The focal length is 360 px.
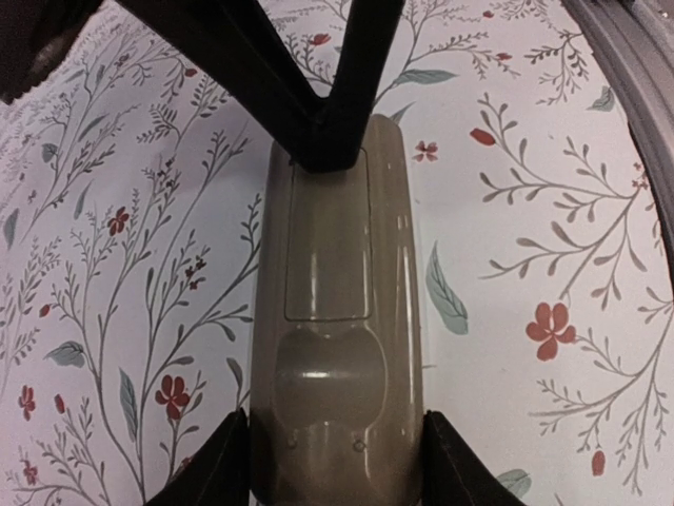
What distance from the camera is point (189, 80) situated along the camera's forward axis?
0.185 m

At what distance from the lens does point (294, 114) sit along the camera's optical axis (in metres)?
0.090

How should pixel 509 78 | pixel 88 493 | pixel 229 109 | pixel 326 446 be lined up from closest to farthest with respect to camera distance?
pixel 326 446 → pixel 88 493 → pixel 509 78 → pixel 229 109

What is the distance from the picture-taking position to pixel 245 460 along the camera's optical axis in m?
0.086

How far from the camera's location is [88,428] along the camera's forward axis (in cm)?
11.2

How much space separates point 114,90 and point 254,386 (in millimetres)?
227

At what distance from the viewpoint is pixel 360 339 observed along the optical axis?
89mm

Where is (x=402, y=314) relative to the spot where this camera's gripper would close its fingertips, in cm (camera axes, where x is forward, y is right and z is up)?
(0.0, 1.8, 3.4)

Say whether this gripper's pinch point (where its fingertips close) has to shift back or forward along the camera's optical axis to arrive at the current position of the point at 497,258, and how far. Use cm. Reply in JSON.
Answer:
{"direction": "forward", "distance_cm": 1.9}

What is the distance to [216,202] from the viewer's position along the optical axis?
0.143 m

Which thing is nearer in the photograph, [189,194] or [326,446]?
[326,446]

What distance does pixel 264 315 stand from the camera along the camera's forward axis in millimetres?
100

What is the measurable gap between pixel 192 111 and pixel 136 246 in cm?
7.8

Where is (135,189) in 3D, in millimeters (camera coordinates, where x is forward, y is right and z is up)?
(157, -97, 29)

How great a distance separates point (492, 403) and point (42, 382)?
0.189 metres

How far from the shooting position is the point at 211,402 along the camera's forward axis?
0.361 feet

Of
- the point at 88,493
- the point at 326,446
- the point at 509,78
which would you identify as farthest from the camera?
the point at 509,78

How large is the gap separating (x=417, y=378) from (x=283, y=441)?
3.9 centimetres

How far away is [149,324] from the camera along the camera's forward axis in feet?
0.413

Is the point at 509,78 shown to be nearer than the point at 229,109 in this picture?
Yes

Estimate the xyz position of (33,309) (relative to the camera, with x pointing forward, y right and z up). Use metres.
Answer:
(0.141, -0.158, -0.032)

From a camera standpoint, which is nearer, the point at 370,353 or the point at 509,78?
the point at 370,353

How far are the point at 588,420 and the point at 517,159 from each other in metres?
0.099

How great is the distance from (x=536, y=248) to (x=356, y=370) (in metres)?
0.076

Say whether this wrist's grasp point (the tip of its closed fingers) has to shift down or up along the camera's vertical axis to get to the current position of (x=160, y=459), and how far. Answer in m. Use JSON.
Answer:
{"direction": "down", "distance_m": 0.024}

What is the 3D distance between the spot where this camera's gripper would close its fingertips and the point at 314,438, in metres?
0.015

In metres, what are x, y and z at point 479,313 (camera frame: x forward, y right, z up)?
(0.107, 0.047, -0.021)
